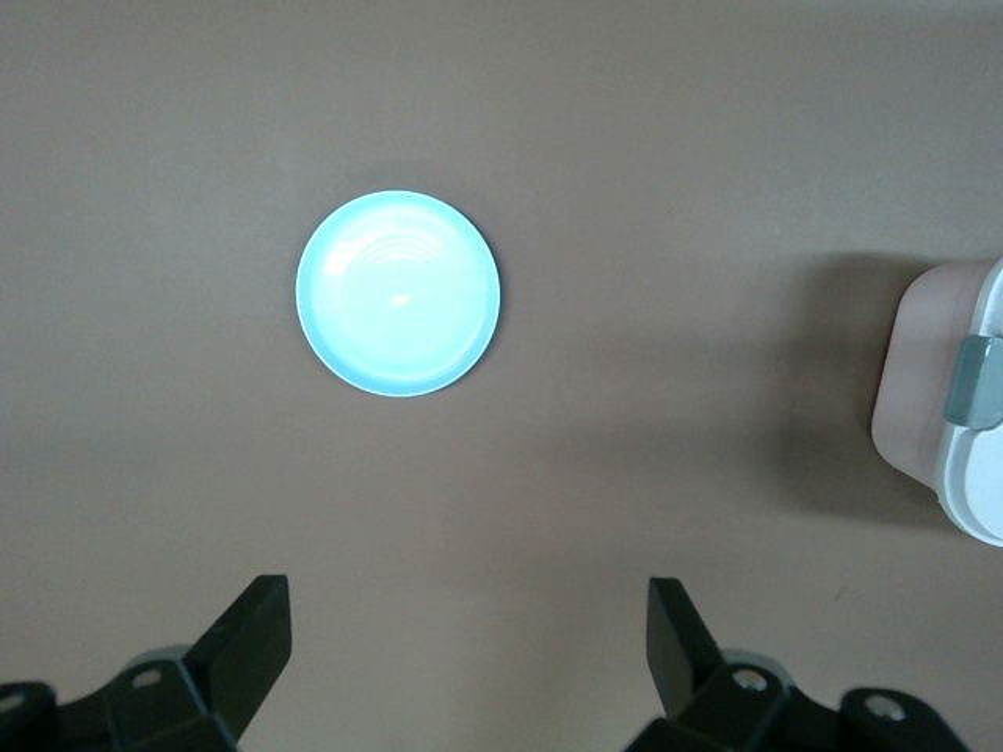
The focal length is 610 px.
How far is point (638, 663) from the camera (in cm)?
62.4
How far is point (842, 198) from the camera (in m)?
0.55
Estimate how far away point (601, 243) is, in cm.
56.1
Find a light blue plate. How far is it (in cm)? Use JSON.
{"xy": [398, 290], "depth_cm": 56.3}
